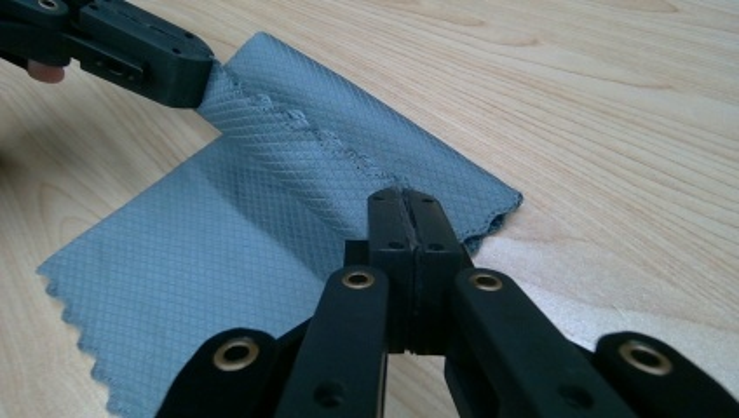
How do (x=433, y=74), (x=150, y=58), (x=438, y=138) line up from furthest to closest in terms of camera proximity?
1. (x=433, y=74)
2. (x=438, y=138)
3. (x=150, y=58)

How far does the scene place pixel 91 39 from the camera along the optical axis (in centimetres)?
12.7

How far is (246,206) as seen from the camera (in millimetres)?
160

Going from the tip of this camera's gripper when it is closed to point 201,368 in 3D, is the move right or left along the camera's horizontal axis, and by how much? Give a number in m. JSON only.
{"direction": "left", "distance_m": 0.032}

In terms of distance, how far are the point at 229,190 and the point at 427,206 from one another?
0.352ft

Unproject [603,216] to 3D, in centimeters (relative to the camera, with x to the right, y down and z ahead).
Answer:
(8.7, 0.3, 14.0)

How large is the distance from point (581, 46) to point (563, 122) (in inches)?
2.28

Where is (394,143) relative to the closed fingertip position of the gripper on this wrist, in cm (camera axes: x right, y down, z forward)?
(0.1, -3.1, 3.0)

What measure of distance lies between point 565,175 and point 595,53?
0.274 ft

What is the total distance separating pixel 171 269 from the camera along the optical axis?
14.8 centimetres

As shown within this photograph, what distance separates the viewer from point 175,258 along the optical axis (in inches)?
5.92

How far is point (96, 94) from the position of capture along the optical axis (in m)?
0.223

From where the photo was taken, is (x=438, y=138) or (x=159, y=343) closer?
(x=159, y=343)

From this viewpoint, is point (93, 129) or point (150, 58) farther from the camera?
point (93, 129)

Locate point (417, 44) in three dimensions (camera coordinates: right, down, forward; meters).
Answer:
(0.027, -0.092, 0.212)

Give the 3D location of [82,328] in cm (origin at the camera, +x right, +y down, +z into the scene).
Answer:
(-10.7, 4.5, 14.0)

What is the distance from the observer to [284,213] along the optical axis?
0.155m

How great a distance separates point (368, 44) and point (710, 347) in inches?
7.87

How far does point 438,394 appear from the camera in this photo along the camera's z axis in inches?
4.51

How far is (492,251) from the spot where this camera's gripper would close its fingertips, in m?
0.045

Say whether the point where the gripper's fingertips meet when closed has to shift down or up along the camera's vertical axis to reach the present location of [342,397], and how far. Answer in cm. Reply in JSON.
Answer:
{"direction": "down", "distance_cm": 1.6}

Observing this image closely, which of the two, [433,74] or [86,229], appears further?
[433,74]

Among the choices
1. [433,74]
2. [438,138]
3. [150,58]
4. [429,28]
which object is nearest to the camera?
[150,58]

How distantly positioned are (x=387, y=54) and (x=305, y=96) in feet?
0.216

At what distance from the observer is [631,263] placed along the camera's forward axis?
0.424 feet

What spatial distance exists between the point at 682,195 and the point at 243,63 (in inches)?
7.53

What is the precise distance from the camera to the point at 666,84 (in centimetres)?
17.3
